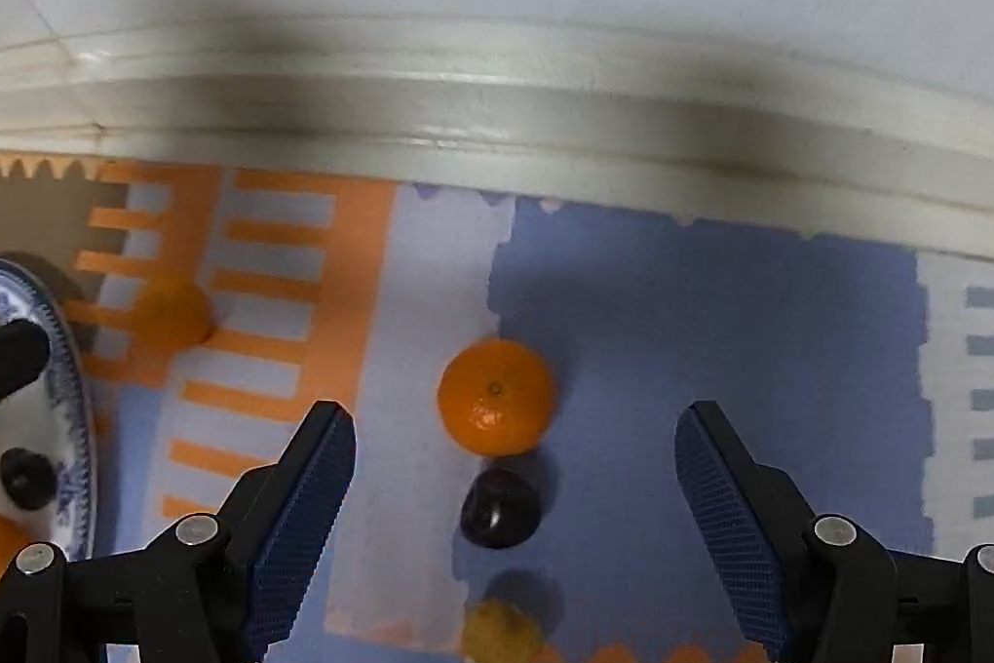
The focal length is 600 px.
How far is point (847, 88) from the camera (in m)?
0.213
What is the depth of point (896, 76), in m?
0.206
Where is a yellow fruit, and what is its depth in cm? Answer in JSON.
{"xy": [503, 640], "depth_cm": 16.0}
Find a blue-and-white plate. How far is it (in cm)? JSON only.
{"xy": [31, 410], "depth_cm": 20.2}
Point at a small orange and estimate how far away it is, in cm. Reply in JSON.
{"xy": [497, 384], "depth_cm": 18.6}
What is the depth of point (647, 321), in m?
0.226
